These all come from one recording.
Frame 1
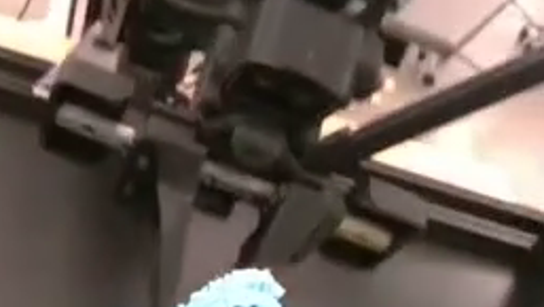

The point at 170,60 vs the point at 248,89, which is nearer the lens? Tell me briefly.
The point at 248,89 is closer to the camera.

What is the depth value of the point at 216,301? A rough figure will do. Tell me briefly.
Roughly 10cm from the viewpoint.

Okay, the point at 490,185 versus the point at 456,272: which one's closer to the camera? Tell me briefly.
The point at 456,272, I think.

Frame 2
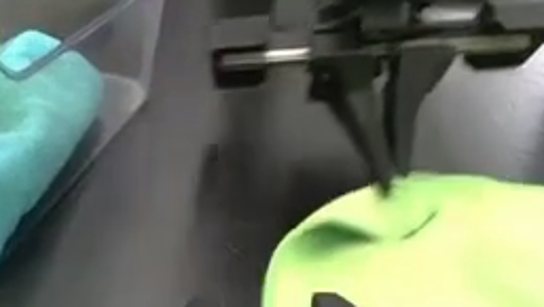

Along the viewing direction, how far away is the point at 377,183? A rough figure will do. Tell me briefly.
Close to 38cm.

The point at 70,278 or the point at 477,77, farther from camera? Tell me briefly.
Probably the point at 477,77.

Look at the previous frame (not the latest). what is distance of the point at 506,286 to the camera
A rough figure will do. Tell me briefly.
Around 53cm.

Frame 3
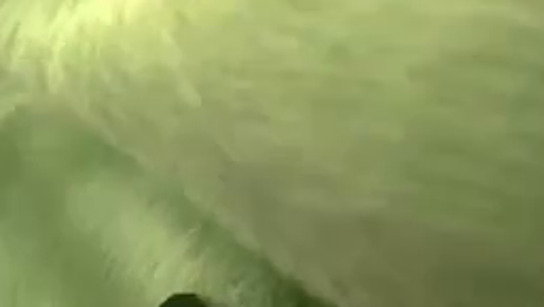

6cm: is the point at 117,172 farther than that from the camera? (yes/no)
Yes.

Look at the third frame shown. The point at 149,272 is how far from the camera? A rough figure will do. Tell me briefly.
Estimated at 11cm.

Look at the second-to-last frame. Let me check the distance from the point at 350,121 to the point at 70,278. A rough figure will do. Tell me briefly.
It comes to 19cm.

